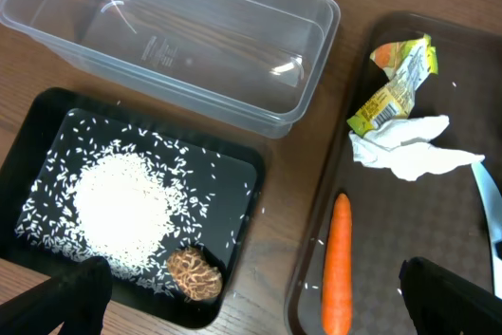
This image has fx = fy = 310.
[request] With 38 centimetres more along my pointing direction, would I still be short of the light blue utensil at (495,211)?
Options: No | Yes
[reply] No
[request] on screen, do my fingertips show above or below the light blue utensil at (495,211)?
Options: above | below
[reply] below
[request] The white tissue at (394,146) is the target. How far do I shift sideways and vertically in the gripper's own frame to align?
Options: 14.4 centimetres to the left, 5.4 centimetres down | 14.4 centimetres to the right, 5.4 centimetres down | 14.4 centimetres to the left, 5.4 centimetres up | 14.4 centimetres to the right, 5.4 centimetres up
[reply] 14.4 centimetres to the right, 5.4 centimetres down
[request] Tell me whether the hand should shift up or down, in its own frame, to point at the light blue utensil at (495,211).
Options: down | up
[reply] down
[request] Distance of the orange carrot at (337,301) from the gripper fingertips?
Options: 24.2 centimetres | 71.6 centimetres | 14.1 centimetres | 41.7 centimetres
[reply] 24.2 centimetres
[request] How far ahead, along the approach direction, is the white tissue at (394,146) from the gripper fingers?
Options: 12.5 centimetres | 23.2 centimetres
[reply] 23.2 centimetres
